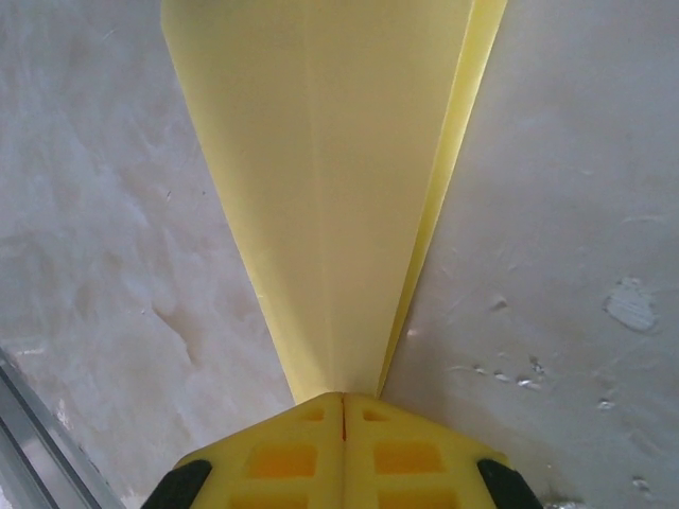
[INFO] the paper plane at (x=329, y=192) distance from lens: 9 cm
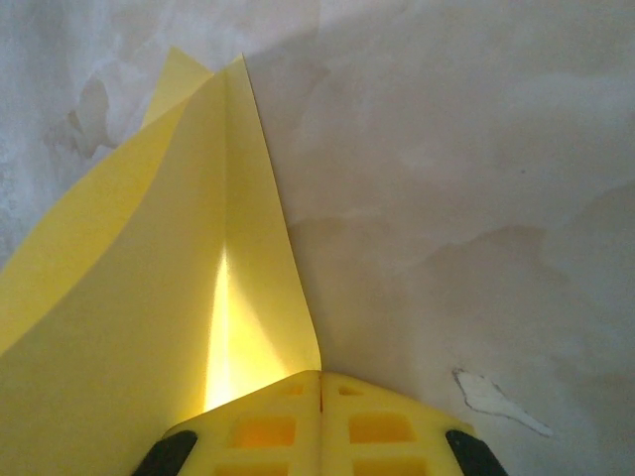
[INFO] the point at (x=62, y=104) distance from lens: 16 cm
